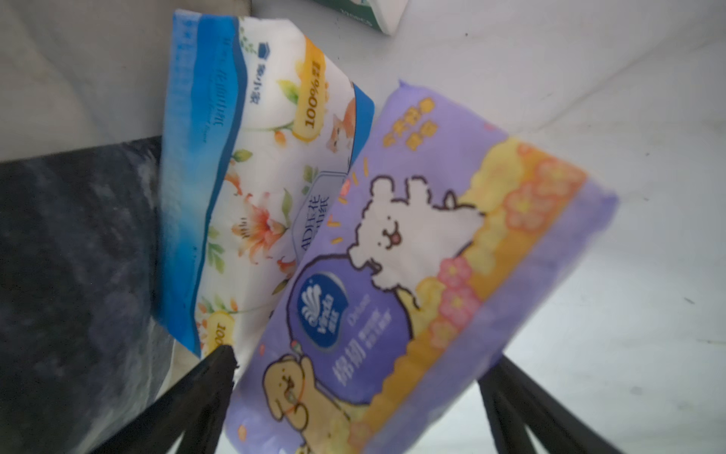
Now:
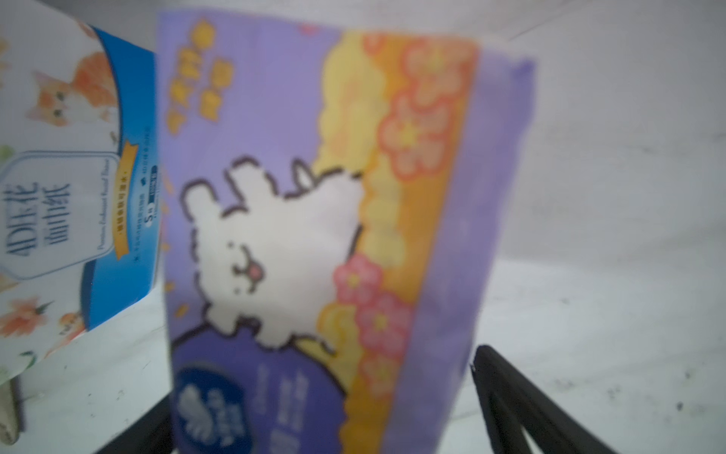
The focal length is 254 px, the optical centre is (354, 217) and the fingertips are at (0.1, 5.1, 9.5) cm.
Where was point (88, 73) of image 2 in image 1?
[348, 114]
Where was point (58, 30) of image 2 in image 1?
[343, 86]
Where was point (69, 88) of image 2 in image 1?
[341, 125]
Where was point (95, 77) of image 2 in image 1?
[350, 116]
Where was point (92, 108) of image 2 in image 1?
[346, 139]
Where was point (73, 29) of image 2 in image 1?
[347, 84]
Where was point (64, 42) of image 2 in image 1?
[344, 93]
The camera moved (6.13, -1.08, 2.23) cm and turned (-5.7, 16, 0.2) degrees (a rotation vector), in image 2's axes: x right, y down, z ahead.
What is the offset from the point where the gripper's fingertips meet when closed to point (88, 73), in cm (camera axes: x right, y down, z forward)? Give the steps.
Match in image 1: (348, 114)
Lens distortion: small
With the camera's turn undone = (348, 114) rotated by (5.7, -16, -0.2) degrees = (272, 77)
Shift in x = 272 - 88 = 184 px
Pixels from centre = 272 - 354 = -82 px
Depth = (focal length · move right - pixels from centre · move ahead) / shift = (254 · 6.13 - (-82) · 2.23) / 184 = (1557.02 - (-182.86)) / 184 = 1739.88 / 184 = 9.5 cm
Right of the camera ≈ -10.0 cm
Down from the camera ≈ -5.0 cm
From the fingertips = (right, down, depth) - fingertips = (-10.0, -5.0, 9.5) - (0.1, 5.1, 9.5) = (-10.1, -10.1, 0.0) cm
If I closed now, would that point be between the fingertips? no
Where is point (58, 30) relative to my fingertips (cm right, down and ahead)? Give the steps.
Match in image 1: (343, 86)
Lens distortion: small
With the camera's turn undone = (343, 86) rotated by (5.7, -16, -0.2) degrees = (265, 44)
Shift in x = 265 - 58 = 207 px
Pixels from centre = 265 - 354 = -89 px
Depth = (focal length · move right - pixels from centre · move ahead) / shift = (254 · 6.13 - (-89) · 2.23) / 207 = (1557.02 - (-198.47)) / 207 = 1755.49 / 207 = 8.5 cm
Right of the camera ≈ -10.0 cm
Down from the camera ≈ -5.8 cm
From the fingertips = (right, down, depth) - fingertips = (-10.0, -5.8, 8.5) - (0.1, 5.1, 9.5) = (-10.1, -10.9, -1.0) cm
If I closed now, would that point be between the fingertips? no
